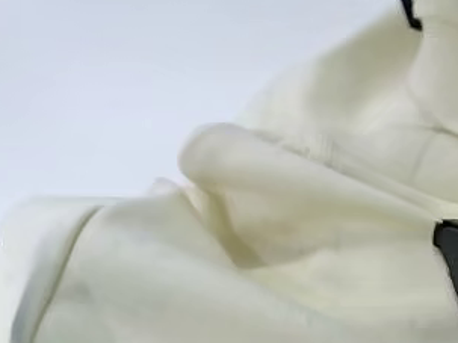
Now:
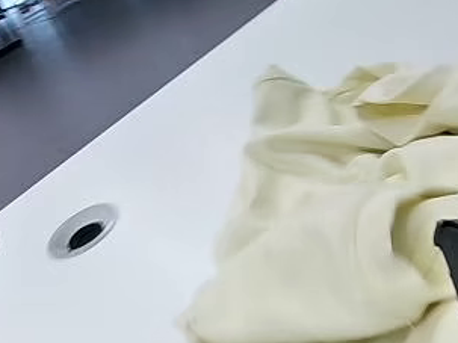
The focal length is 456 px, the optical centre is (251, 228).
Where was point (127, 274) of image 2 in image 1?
out of view
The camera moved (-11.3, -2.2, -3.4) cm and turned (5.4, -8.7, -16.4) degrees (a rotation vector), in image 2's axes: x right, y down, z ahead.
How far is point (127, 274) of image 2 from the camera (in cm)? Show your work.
Match in image 1: out of view, so can't triangulate
Depth by eye ≈ 33.8 cm
